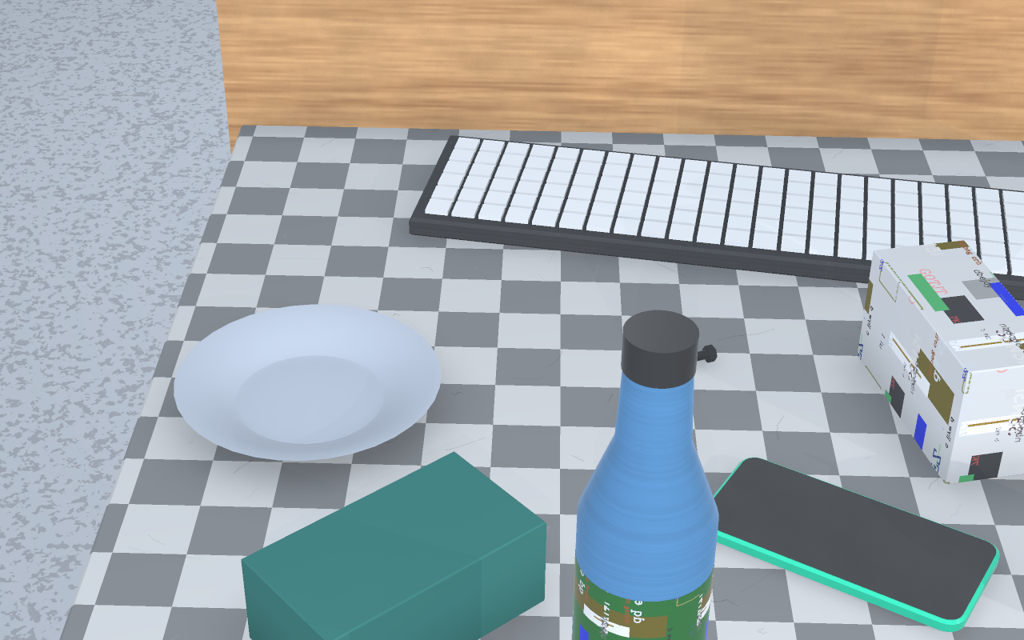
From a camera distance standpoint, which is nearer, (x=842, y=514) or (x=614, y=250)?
(x=842, y=514)

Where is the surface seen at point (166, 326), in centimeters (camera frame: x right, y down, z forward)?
(-48.8, 0.8, 231.2)

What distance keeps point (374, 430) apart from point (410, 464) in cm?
2.9

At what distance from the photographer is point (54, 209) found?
257.9cm

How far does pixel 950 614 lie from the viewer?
0.830 meters

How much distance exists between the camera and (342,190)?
47.35 inches

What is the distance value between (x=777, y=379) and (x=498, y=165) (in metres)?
0.302

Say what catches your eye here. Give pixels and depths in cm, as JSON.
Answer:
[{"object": "phone", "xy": [854, 543], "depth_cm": 87.4}]

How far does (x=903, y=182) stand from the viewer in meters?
1.186

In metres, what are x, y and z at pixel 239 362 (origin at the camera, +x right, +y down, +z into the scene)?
(-0.167, 0.026, 1.006)

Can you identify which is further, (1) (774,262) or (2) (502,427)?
(1) (774,262)

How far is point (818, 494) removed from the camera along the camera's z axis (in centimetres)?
90.8

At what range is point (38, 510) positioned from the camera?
6.501ft

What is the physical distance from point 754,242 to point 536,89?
243mm

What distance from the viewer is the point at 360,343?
3.352 feet

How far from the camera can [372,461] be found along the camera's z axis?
0.941m

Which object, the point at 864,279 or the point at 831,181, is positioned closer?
the point at 864,279

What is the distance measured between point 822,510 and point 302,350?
0.336 m
